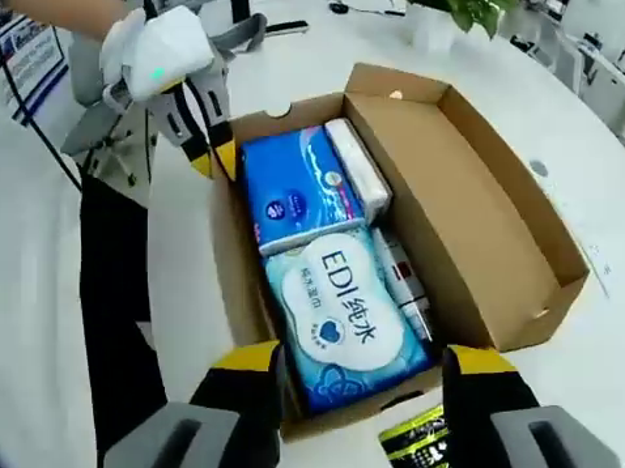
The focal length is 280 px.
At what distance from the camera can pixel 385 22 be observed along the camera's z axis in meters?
0.660

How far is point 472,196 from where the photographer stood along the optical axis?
0.233 meters

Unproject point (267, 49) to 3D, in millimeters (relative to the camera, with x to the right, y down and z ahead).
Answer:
(-126, -442, 554)

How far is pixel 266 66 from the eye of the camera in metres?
0.503

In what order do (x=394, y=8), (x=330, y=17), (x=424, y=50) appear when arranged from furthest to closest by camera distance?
(x=394, y=8), (x=330, y=17), (x=424, y=50)

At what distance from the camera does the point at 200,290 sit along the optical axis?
0.904ft

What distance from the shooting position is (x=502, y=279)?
0.184 m

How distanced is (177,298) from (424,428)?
0.919 ft

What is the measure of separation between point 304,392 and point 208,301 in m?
0.141

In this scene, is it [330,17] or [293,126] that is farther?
[330,17]

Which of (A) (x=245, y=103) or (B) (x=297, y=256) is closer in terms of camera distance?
(B) (x=297, y=256)

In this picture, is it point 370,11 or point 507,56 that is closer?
point 507,56

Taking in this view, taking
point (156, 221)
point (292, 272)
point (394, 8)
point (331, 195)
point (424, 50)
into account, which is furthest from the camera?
point (394, 8)

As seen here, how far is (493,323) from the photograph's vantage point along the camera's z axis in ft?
0.516

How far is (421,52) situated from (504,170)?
474 mm

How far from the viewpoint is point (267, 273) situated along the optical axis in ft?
0.740

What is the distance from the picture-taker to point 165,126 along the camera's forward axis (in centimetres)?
22.3

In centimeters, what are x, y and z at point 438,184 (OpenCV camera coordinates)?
(11.3, -4.4, 22.7)

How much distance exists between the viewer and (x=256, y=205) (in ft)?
0.822

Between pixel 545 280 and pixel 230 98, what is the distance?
0.540 metres

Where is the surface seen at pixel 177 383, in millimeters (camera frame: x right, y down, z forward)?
(-143, 150, 227)

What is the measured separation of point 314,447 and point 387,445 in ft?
0.216

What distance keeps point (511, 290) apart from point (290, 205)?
0.672ft
